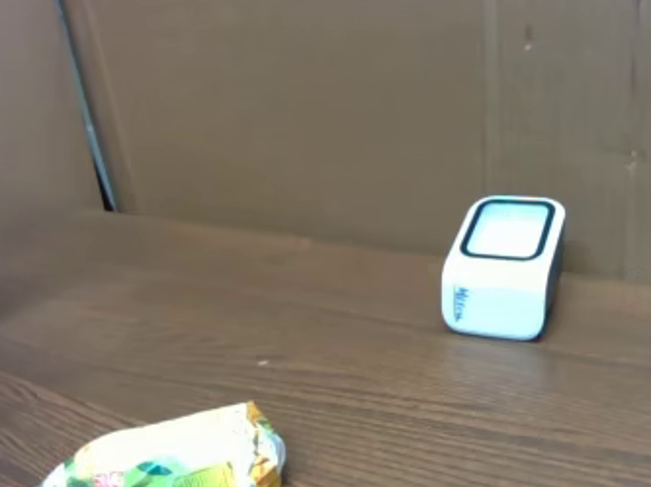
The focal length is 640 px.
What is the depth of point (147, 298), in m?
0.682
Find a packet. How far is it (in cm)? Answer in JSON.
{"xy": [184, 470], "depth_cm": 34.7}
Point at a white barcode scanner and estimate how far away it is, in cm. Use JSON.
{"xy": [501, 268], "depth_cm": 52.2}
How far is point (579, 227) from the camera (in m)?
0.641
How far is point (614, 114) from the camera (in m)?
0.581
